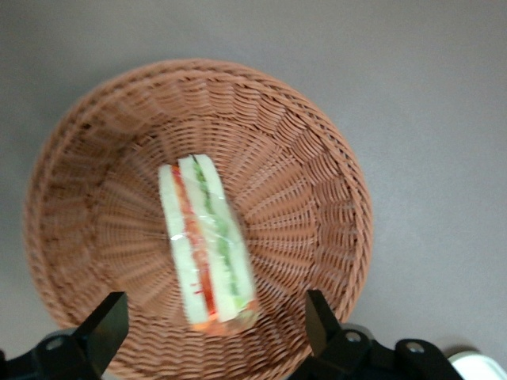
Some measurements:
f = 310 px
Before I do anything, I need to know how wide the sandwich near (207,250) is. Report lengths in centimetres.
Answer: Roughly 5.1cm.
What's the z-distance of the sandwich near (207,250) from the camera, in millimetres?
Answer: Roughly 212mm.
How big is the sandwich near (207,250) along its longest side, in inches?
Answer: Roughly 5.8in.
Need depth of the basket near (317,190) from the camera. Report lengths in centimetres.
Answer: Roughly 28.9cm.
